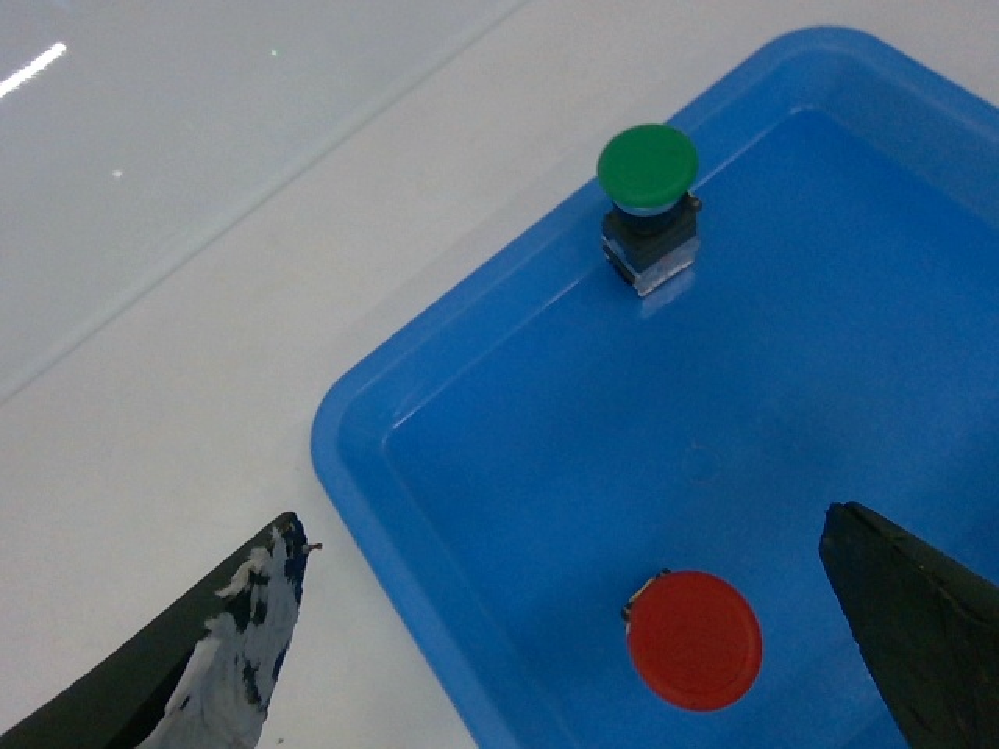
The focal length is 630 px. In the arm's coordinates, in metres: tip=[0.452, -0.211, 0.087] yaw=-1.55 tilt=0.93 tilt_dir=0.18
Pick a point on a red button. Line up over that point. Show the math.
Red button: at (695, 640)
Going straight down, the gripper lands at: (632, 595)
Error right in the picture ~ 0.021 m
Error up in the picture ~ -0.016 m
Picture right, in the arm's axes = (cos(yaw), sin(yaw)) = (cos(-1.55), sin(-1.55)) = (0.021, -1.000)
Picture up, in the arm's axes = (-sin(yaw), cos(yaw)) = (1.000, 0.021)
Move = error right * picture right + error up * picture up = 0.021 * (0.021, -1.000) + (-0.016) * (1.000, 0.021) = (-0.016, -0.021) m
New position = tip + move = (0.452, -0.211) + (-0.016, -0.021) = (0.436, -0.232) m
Distance to move = sqrt((-0.016)**2 + (-0.021)**2) = 0.026 m
Lined up to begin with (within 0.02 m)? 0.026 >= 0.02, so no
